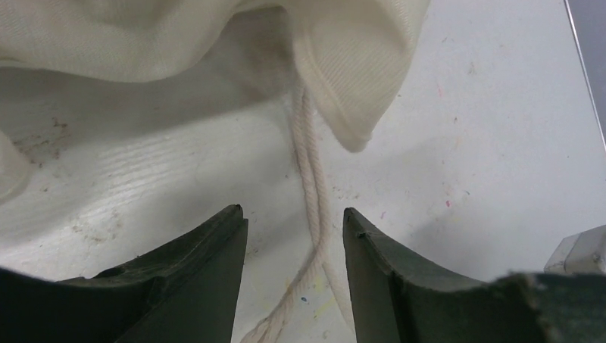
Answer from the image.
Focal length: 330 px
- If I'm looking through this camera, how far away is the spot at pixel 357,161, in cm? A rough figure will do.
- The spot at pixel 357,161 sits about 25cm away.
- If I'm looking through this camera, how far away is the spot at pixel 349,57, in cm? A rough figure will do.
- The spot at pixel 349,57 sits about 10cm away.
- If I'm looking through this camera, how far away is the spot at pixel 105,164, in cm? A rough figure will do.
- The spot at pixel 105,164 sits about 18cm away.
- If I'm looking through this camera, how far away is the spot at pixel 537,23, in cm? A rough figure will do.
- The spot at pixel 537,23 sits about 35cm away.
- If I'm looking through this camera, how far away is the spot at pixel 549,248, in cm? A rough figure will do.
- The spot at pixel 549,248 sits about 33cm away.
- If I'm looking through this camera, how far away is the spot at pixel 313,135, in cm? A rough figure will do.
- The spot at pixel 313,135 sits about 23cm away.
